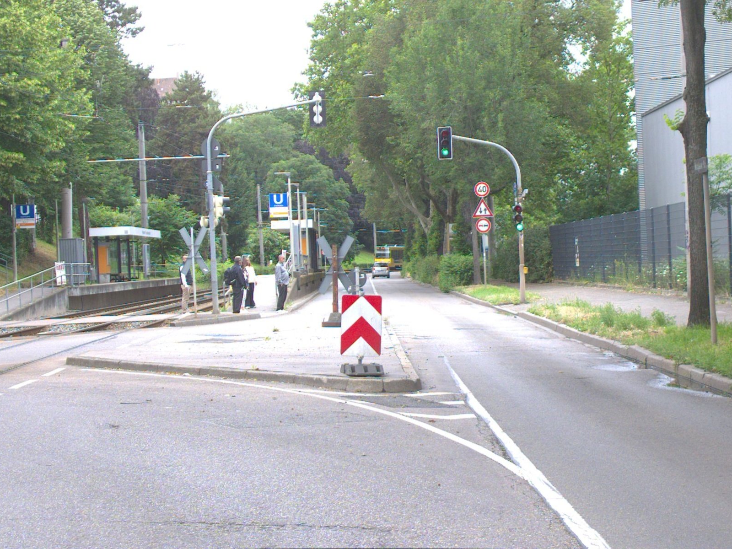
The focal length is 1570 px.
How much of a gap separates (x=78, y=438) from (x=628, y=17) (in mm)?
59617

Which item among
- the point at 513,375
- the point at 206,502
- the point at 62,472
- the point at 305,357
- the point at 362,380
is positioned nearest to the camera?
the point at 206,502

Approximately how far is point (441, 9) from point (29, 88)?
23862 millimetres

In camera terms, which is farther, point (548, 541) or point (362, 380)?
point (362, 380)

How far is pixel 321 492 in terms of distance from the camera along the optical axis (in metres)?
10.5

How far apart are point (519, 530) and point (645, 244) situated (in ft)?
141

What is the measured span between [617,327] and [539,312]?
1115 centimetres

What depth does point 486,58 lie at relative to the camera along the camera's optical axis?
63211 mm

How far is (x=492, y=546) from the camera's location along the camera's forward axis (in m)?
8.58

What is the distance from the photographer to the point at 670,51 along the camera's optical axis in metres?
66.7

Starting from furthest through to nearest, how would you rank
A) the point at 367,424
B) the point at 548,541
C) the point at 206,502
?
1. the point at 367,424
2. the point at 206,502
3. the point at 548,541

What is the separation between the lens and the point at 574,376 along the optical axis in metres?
21.0

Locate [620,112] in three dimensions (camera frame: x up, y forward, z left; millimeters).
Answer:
(8126, 79015, -12837)

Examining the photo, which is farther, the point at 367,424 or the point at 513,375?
the point at 513,375

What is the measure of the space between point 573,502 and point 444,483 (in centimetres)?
114

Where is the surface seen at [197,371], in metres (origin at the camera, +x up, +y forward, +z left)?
(-1.30, 21.06, 2.26)

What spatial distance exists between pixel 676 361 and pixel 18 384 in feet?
29.8

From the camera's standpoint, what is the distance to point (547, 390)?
18908 millimetres

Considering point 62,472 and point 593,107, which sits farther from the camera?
point 593,107

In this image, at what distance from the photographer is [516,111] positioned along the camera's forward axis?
6262 centimetres

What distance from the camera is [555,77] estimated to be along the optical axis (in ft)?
231

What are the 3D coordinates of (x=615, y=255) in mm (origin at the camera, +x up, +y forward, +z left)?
(713, 57877, -9186)

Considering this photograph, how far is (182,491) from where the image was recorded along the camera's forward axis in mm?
10555
